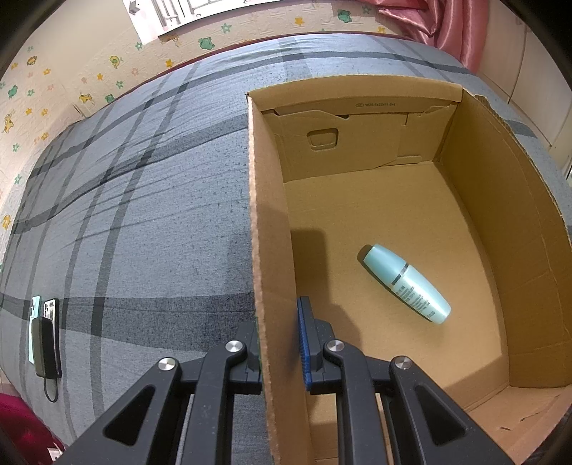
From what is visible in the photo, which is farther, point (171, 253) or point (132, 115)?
point (132, 115)

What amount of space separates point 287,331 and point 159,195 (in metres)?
0.276

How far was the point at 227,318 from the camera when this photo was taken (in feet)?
0.612

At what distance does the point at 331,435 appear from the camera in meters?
0.130

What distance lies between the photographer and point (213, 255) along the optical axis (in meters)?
0.217

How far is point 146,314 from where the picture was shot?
0.199 metres

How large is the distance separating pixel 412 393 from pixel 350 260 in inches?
5.70

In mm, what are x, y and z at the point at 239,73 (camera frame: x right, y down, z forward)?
(-105, -426, 411)

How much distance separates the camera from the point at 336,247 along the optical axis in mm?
196

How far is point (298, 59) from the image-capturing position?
1.324 feet

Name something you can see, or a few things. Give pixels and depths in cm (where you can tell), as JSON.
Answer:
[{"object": "open cardboard box", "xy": [271, 250], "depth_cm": 10.0}, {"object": "black power bank", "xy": [44, 339]}, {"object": "teal bottle", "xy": [405, 284], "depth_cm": 14.9}]

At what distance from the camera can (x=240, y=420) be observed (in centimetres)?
14.2

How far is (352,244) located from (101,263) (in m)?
0.329

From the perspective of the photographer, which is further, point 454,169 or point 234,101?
point 234,101

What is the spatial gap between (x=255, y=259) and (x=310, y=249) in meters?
0.120

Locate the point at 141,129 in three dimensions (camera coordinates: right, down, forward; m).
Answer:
(-0.336, -0.282, 0.392)

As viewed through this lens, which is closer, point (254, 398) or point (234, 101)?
point (254, 398)

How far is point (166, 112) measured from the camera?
0.397 meters
